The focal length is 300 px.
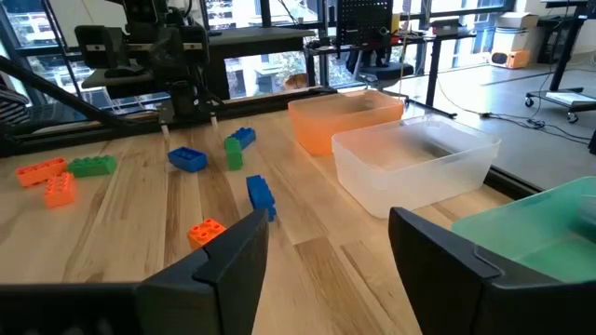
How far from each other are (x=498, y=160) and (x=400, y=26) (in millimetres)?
1445

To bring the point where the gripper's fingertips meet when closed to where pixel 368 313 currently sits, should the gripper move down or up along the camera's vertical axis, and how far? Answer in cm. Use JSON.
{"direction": "down", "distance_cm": 10.1}

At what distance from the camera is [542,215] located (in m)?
0.28

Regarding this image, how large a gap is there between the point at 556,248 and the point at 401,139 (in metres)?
0.23

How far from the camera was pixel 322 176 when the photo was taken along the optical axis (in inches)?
17.62

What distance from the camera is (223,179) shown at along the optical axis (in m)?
0.46

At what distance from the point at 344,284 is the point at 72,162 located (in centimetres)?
49.0

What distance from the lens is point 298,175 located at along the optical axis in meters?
0.46

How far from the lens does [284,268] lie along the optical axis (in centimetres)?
29.5

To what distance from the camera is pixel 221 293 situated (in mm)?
64

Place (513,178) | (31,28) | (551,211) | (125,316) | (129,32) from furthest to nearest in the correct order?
(31,28) → (129,32) → (513,178) → (551,211) → (125,316)

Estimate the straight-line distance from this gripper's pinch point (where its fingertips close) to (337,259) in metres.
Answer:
0.21

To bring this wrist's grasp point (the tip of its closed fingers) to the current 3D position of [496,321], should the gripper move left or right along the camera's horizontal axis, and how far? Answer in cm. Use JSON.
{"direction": "right", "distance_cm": 2.4}

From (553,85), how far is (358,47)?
2.38 m

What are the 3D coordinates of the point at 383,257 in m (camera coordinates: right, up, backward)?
(0.079, -0.089, -0.301)

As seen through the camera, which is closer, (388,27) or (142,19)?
(142,19)

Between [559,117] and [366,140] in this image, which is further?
[559,117]

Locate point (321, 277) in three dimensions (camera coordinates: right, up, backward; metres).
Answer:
(0.016, -0.102, -0.282)

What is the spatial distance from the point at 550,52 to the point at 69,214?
19.786 feet

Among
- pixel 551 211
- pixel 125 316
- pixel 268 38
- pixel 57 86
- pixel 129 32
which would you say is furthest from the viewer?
pixel 268 38

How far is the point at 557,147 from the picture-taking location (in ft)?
7.81

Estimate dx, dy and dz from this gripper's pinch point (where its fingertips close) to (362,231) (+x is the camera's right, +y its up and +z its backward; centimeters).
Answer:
(5.5, -5.2, -22.7)

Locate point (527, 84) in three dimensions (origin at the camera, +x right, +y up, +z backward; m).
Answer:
(2.962, 1.118, -3.967)

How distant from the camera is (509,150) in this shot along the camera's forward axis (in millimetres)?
2399

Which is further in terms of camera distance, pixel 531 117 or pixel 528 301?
pixel 531 117

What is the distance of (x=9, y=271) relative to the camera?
1.022 ft

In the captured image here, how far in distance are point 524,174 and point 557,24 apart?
378.1cm
